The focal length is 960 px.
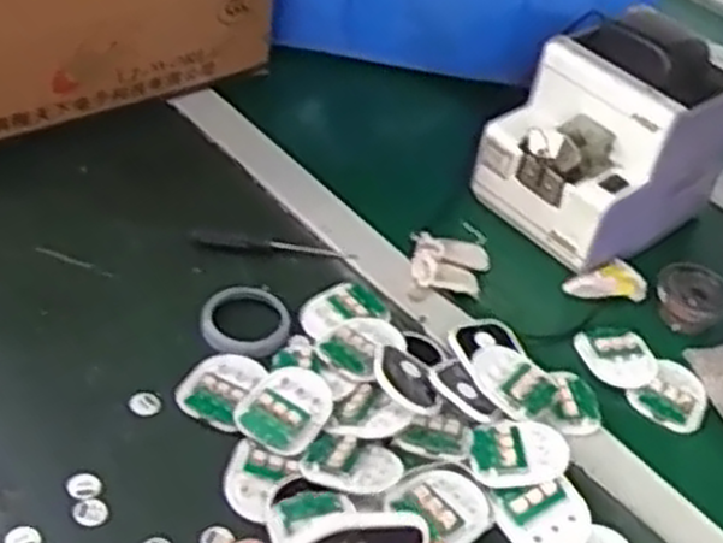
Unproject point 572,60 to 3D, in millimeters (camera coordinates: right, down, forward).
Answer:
(158, -158, 722)

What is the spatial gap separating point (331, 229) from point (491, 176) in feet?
0.440

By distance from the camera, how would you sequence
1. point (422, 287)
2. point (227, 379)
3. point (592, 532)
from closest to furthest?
1. point (592, 532)
2. point (227, 379)
3. point (422, 287)

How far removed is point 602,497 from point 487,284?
0.759 feet

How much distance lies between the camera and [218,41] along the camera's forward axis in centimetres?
80.7

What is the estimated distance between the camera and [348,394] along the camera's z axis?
604mm

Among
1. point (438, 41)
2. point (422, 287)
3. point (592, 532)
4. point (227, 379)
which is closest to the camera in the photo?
point (592, 532)

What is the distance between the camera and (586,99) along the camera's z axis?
724 mm

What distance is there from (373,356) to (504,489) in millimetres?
117

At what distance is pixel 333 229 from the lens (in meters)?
0.727

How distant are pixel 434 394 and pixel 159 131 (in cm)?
35.0

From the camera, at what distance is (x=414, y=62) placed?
0.918m

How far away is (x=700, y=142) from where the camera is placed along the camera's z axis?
2.397 ft

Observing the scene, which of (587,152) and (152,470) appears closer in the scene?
(152,470)

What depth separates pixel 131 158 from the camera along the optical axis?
76.7 cm

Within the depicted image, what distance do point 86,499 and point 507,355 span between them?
27.9 cm

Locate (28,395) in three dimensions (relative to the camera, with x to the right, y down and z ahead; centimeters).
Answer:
(-20.3, 7.6, 58.6)

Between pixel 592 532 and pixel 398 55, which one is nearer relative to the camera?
pixel 592 532

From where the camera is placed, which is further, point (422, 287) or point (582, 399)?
point (422, 287)

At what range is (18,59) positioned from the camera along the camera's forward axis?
0.703 meters

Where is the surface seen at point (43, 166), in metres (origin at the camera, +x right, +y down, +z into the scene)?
(-0.246, -0.081, 0.746)

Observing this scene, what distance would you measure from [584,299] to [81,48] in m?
0.424

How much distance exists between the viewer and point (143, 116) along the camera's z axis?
809 millimetres
